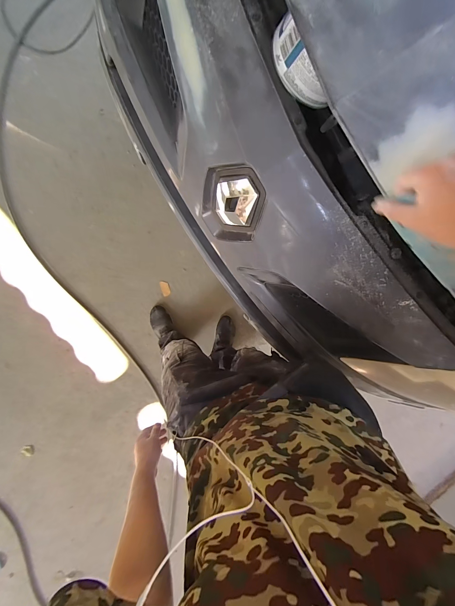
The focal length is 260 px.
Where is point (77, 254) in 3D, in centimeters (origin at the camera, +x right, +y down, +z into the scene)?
(-67.8, -21.9, 118.9)

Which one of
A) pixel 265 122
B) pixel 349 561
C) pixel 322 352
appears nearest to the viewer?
pixel 349 561

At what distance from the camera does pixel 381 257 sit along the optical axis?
17.67 inches

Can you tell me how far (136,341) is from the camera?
48.99 inches

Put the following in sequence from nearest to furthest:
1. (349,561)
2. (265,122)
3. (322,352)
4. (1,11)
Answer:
(349,561) → (265,122) → (322,352) → (1,11)

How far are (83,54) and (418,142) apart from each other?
4.566 feet

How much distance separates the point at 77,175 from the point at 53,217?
222 mm

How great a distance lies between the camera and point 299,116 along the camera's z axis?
1.339 ft

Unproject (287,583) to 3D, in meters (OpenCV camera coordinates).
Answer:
(0.046, 0.217, 0.203)

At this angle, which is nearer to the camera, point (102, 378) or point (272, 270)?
point (272, 270)

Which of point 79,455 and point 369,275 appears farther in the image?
point 79,455

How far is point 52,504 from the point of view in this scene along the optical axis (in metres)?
1.253

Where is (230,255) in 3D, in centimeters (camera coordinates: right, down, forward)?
(0.7, -11.1, 61.3)

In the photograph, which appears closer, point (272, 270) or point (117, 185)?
point (272, 270)

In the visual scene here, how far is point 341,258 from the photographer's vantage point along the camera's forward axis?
46.3 cm

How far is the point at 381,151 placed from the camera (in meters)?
0.320

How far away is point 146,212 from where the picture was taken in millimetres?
1224

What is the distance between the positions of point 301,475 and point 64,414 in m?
1.306

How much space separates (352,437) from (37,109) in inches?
64.14

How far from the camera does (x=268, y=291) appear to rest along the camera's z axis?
24.86 inches

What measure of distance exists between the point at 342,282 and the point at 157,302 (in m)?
0.934

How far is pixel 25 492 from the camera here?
1211mm

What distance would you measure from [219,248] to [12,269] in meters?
1.110
